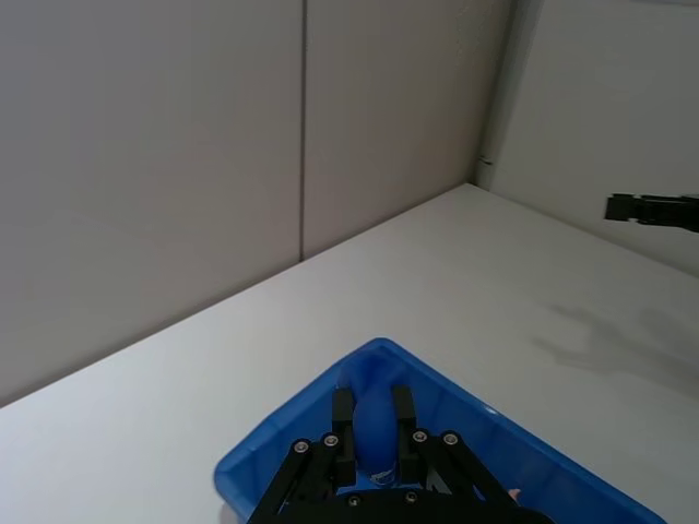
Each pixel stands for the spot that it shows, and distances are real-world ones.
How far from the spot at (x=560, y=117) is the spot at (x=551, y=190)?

121 mm.

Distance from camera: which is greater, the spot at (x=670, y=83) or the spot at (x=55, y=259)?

The spot at (x=670, y=83).

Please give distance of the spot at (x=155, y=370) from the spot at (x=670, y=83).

733 mm.

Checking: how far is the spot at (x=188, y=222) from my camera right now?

430 mm.

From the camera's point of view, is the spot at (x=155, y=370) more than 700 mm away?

Nope.

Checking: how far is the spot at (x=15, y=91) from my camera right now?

286 mm.

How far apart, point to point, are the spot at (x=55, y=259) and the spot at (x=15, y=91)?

132 mm.

